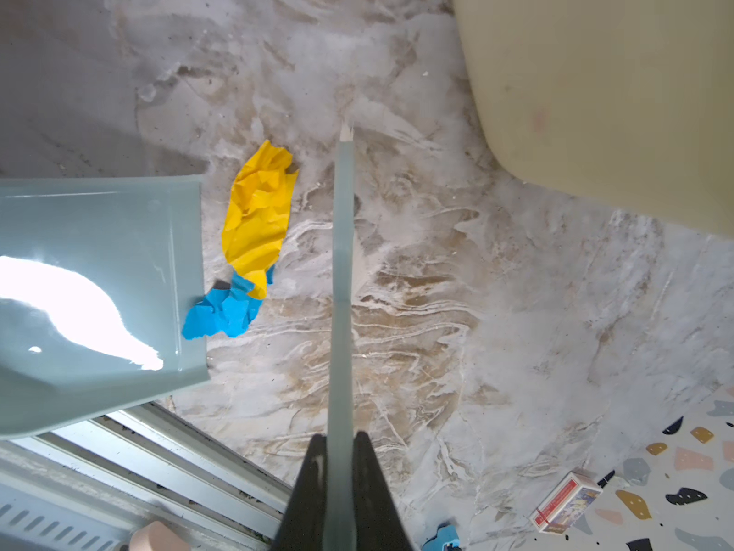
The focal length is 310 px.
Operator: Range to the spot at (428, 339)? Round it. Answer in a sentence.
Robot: The camera sees the spot at (428, 339) at a depth of 27 cm.
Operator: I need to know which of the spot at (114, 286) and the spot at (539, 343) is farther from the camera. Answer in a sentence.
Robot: Comparing how far the spot at (114, 286) and the spot at (539, 343) are from the camera, the farther is the spot at (539, 343).
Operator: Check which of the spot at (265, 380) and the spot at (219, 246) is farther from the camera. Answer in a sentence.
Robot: Of the spot at (265, 380) and the spot at (219, 246), the one with the larger depth is the spot at (265, 380).
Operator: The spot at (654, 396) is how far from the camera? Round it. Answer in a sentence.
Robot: From the look of it, the spot at (654, 396) is 44 cm from the camera.
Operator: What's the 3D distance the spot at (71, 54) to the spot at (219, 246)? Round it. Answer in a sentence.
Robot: A straight line from the spot at (71, 54) to the spot at (219, 246) would be 10 cm long.
